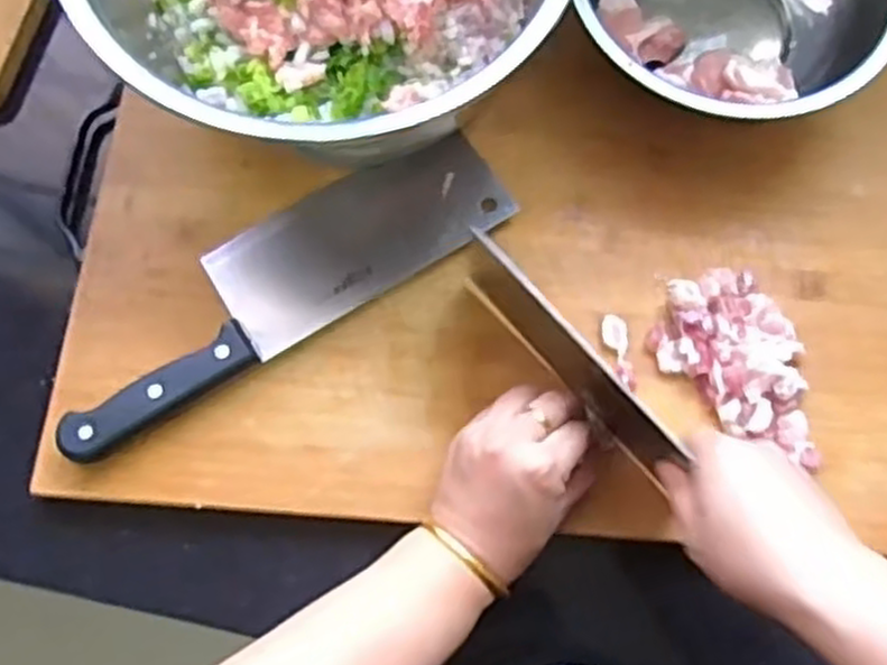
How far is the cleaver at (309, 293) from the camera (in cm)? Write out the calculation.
Endpoints: (54, 433), (495, 177)
Physical size ≈ 29.6 cm
Apparent size = √((495 − 54)² + (433 − 177)²) = 510 px
Focal length ≈ 860 px
Distance from the camera = focal length × physical size ÷ apparent size = 860 × 29.6 ÷ 510 = 49.9 cm
